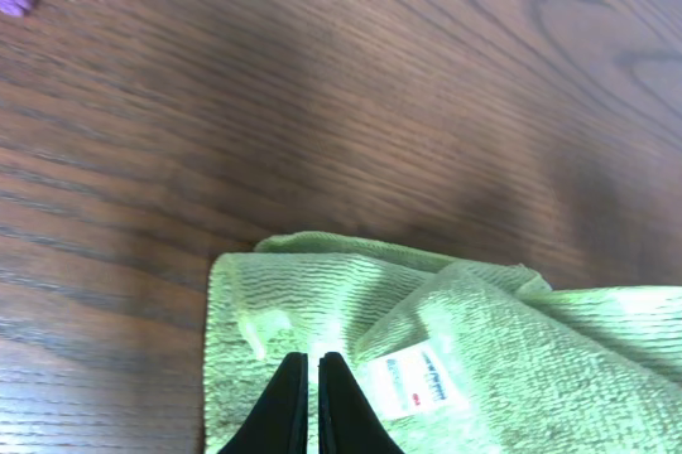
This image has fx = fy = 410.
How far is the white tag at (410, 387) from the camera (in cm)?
15.4
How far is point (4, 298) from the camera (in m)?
0.13
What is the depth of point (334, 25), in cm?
20.1
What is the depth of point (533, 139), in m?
0.26
